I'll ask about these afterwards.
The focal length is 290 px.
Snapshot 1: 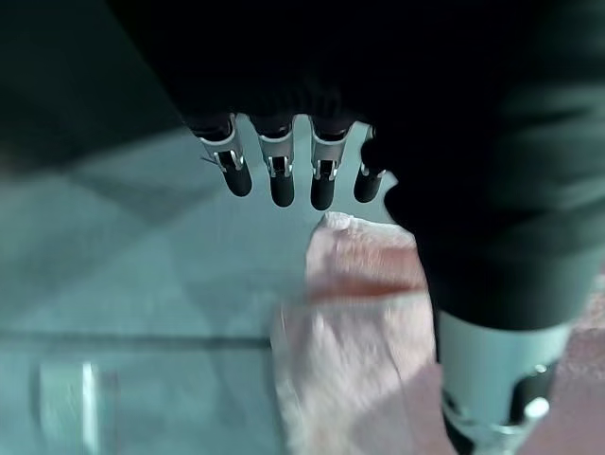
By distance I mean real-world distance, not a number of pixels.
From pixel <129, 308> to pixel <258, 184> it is 9 inches.
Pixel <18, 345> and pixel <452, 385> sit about 22 inches from each other.
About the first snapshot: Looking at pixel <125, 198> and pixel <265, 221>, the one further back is pixel <125, 198>.
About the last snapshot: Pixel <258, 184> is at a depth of 12 inches.
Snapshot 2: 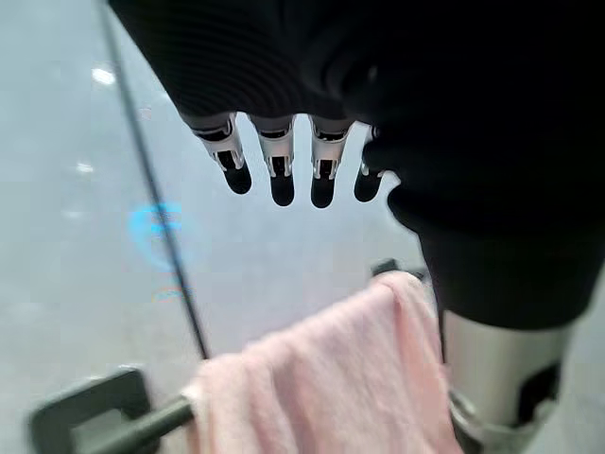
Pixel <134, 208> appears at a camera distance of 11 inches.
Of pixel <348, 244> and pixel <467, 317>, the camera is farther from pixel <348, 244>.
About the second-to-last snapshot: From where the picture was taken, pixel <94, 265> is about 15 inches away.
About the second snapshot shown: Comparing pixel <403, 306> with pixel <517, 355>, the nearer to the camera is pixel <517, 355>.
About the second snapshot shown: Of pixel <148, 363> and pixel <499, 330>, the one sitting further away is pixel <148, 363>.
